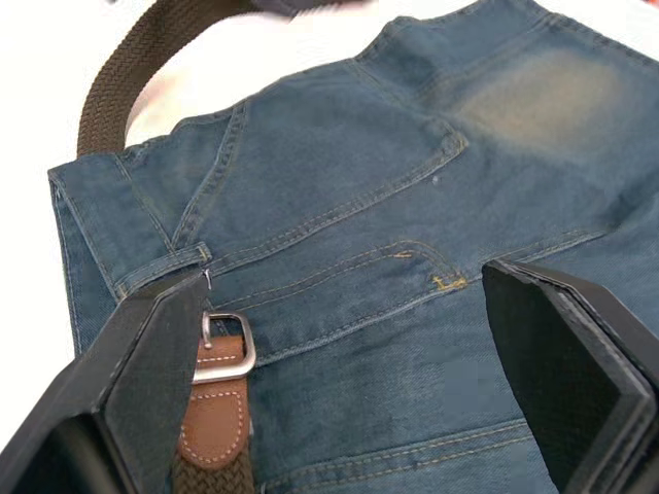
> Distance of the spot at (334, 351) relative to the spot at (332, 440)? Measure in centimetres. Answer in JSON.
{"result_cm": 4.3}
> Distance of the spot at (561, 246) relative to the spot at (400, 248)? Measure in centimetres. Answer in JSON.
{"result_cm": 9.9}
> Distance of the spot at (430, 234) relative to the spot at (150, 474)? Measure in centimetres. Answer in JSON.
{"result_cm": 21.1}
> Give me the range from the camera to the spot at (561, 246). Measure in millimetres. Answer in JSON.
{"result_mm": 244}
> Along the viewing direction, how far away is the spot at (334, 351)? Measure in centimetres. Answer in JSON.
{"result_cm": 20.7}
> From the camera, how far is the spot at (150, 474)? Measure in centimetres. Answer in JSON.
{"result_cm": 6.8}
